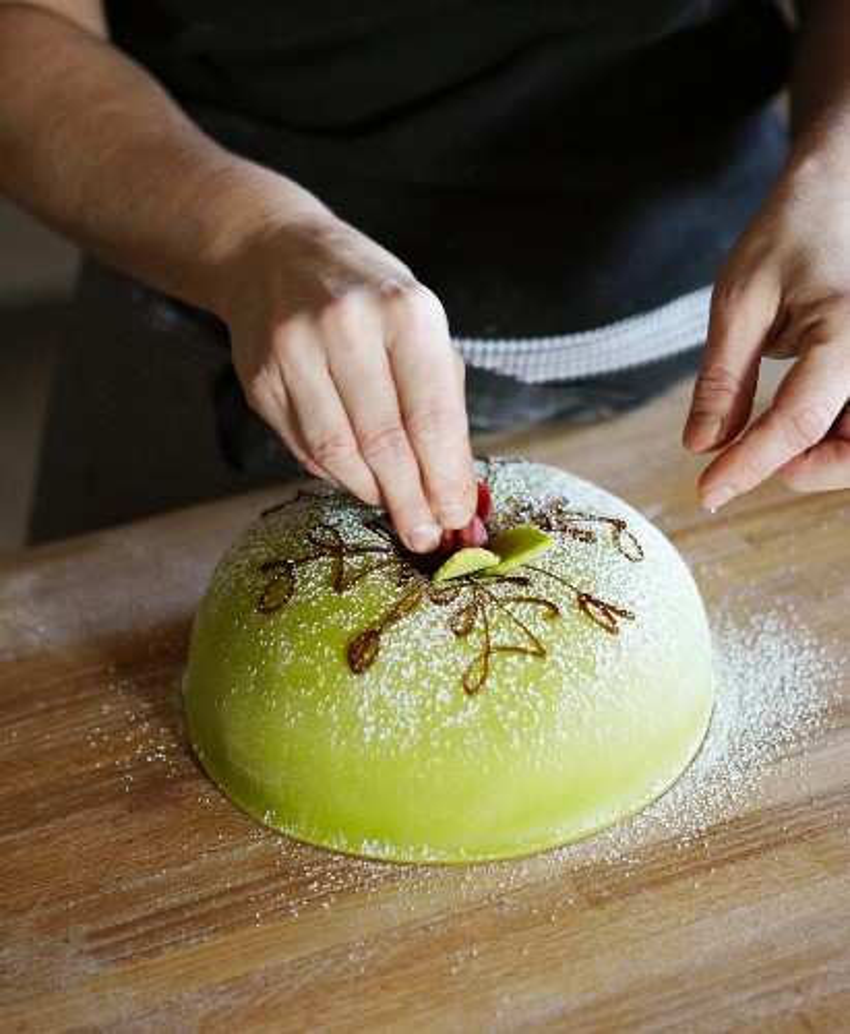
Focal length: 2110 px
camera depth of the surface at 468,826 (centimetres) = 87.0
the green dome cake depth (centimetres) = 86.5
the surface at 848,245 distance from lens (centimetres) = 91.4
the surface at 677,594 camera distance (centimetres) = 92.1
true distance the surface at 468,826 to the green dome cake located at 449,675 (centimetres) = 6.3
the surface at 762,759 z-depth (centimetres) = 91.9
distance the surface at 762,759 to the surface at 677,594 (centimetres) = 8.1
